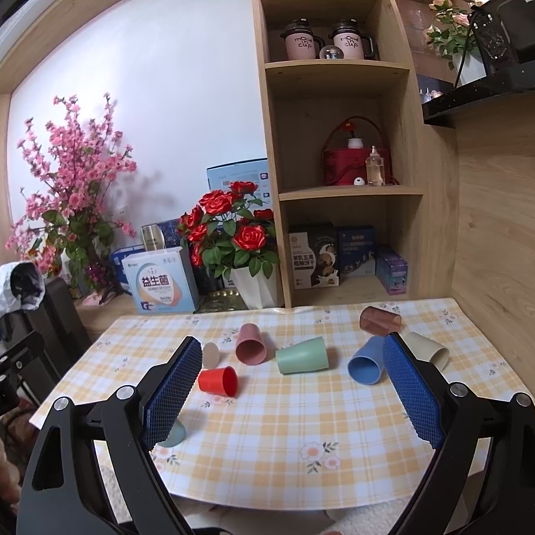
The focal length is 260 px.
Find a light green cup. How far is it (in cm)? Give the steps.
Location: (308, 355)
Edge pixels: (277, 362), (326, 352)
Apparent size = √((326 - 277)² + (362 - 352)²) = 50 px
True size ≈ 10.5 cm
Distance = focal length · true size / apparent size = 260 · 10.5 / 50 = 54.6 cm
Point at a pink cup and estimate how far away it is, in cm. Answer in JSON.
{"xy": [251, 350], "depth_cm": 59.6}
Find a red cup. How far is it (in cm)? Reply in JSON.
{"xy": [222, 381], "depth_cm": 44.7}
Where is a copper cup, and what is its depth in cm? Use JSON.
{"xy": [379, 322], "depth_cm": 59.1}
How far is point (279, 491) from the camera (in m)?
0.275
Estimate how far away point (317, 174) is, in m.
0.941
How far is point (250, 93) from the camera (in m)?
0.841
